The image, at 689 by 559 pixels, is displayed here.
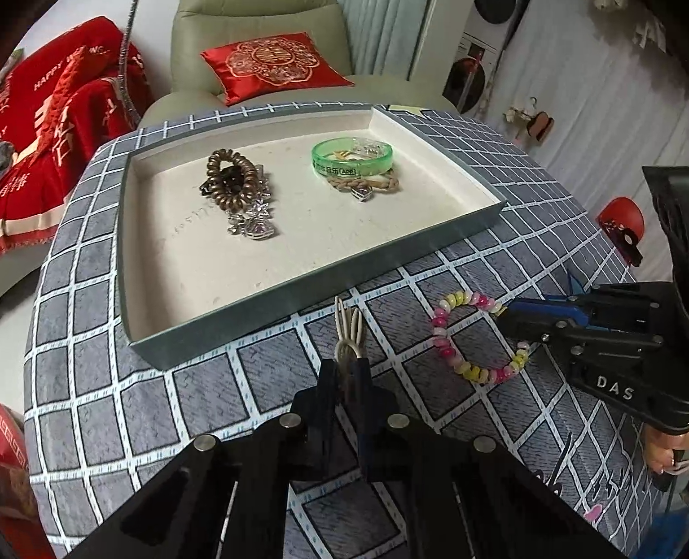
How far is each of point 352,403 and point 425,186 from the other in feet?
0.70

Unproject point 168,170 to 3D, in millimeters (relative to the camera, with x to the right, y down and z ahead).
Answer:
(-172, -111, 218)

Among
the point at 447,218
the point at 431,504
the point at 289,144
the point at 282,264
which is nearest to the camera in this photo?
the point at 431,504

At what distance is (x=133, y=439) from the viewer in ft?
0.30

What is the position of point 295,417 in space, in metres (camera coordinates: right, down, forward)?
(-0.015, 0.042, 0.077)

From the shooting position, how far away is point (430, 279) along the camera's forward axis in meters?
0.18

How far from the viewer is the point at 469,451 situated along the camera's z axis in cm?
6.1

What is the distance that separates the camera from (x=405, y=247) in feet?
0.53

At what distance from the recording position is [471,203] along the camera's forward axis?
0.25 meters

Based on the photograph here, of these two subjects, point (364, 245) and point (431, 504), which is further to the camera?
point (364, 245)

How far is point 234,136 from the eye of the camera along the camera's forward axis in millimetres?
239

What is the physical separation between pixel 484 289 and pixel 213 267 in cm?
18.8

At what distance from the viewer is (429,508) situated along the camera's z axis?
0.04 metres

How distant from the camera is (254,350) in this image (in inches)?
5.33

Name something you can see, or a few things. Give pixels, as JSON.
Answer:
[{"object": "cream hair tie", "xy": [348, 326]}]

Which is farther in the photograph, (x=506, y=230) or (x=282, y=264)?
(x=506, y=230)

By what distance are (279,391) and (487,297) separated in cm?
15.2
